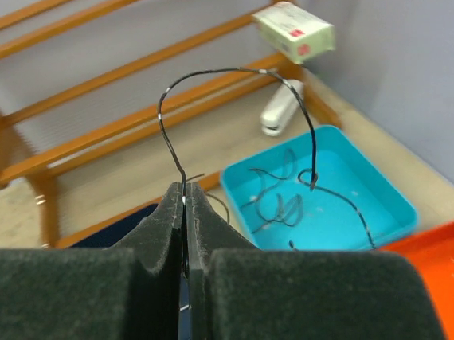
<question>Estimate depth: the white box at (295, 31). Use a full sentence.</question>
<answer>The range from the camera to the white box at (295, 31) is 16.9 in.</answer>
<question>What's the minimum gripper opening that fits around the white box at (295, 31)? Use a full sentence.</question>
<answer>From the image, the width of the white box at (295, 31) is estimated at 2.4 in.</answer>
